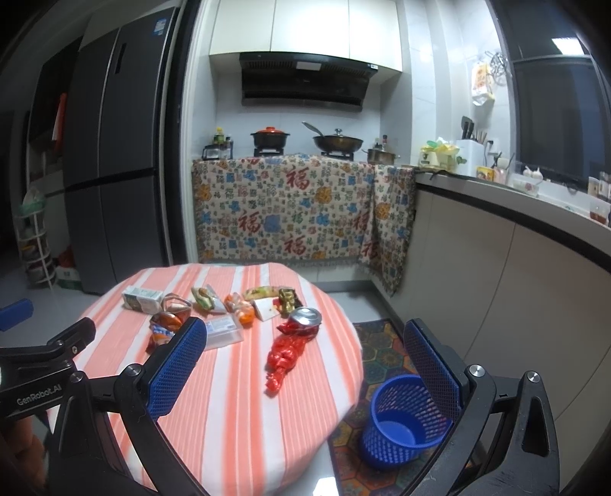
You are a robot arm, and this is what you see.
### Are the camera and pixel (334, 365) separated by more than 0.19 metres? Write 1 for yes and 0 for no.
1

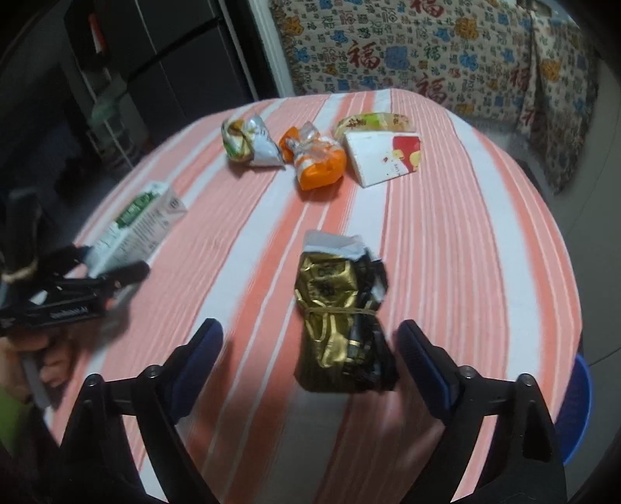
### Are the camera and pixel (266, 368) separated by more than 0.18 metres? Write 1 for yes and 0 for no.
0

